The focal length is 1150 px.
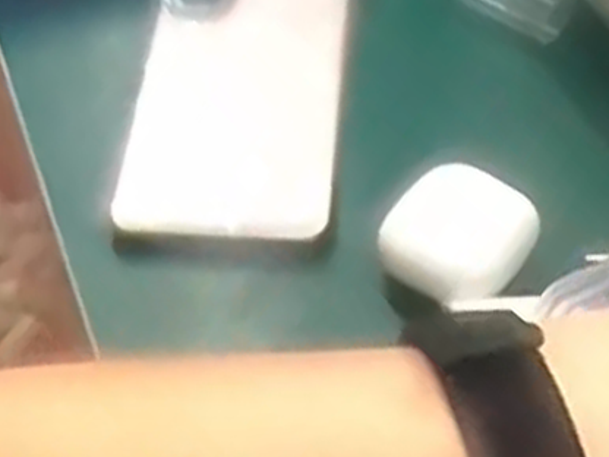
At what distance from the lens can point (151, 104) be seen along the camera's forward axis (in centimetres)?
43.5

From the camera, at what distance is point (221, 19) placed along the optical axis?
1.552 ft

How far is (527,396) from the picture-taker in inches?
8.78

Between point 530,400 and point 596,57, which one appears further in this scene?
point 596,57

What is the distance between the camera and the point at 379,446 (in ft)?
0.737

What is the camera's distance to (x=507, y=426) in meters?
0.222

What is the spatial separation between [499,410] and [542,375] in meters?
0.011

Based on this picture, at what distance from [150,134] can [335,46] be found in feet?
0.300

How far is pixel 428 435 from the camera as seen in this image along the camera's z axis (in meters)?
0.225

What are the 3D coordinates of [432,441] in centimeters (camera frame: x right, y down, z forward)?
(2.5, 4.1, 22.4)

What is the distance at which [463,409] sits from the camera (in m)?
0.224

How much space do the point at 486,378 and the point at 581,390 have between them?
0.019 meters

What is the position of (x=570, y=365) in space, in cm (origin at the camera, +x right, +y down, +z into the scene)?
(5.2, 2.7, 22.7)

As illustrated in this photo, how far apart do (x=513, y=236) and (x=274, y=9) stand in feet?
0.517

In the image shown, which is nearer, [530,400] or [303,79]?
[530,400]

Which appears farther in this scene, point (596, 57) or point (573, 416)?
point (596, 57)

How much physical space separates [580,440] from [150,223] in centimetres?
22.0

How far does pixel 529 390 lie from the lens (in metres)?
0.223

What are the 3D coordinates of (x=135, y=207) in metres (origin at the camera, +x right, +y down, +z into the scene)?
(-0.060, -0.008, 0.407)

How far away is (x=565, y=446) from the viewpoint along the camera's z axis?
0.723ft
